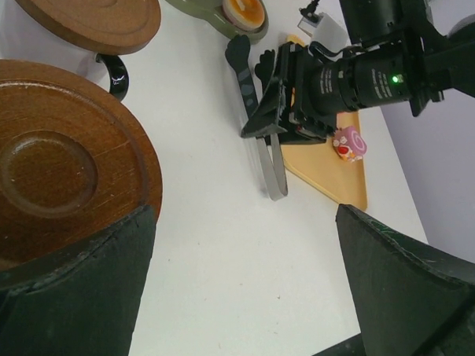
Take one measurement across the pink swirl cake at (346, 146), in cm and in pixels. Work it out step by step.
Physical size ≈ 5.5 cm
Edge pixels: (336, 153), (361, 137)
Size in pixels = sqrt((361 - 336)^2 + (153 - 137)^2) = 30 px
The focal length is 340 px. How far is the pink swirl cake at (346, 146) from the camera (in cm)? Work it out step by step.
Distance from the camera = focal length * physical size / size in pixels = 340 * 5.5 / 30 = 62.3 cm
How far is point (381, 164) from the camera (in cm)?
72.8
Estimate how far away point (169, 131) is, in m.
0.36
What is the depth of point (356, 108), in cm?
35.3
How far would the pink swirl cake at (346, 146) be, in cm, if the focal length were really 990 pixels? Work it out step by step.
Distance from the camera = focal length * physical size / size in pixels = 990 * 5.5 / 30 = 181.5 cm
